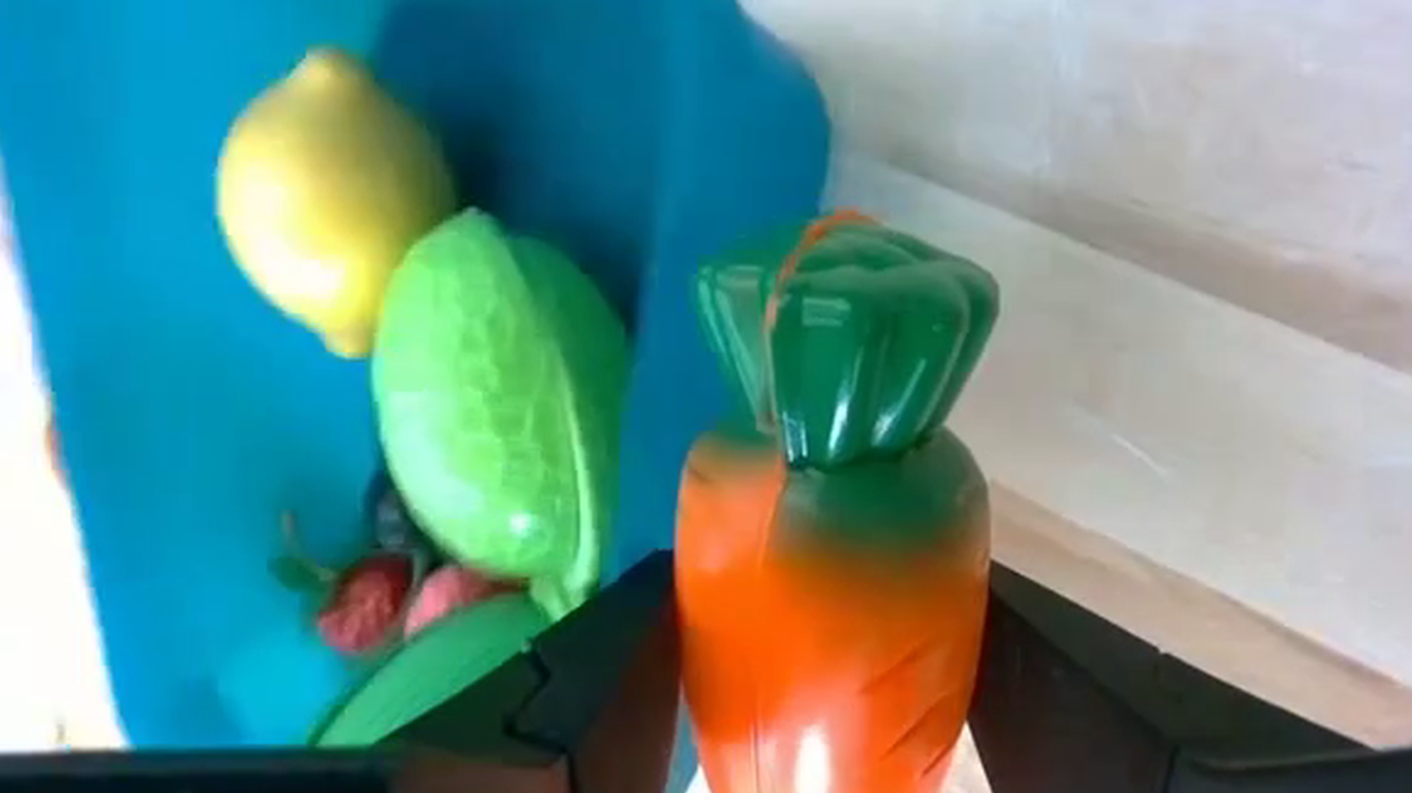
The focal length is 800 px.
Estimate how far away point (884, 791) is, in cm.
8.5
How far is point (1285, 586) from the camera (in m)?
0.134
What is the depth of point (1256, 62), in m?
0.118
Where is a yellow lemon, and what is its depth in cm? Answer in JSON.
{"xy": [331, 179], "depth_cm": 14.3}
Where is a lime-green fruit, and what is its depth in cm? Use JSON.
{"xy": [500, 353], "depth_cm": 13.6}
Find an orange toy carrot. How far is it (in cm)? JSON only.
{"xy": [830, 505], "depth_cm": 8.1}
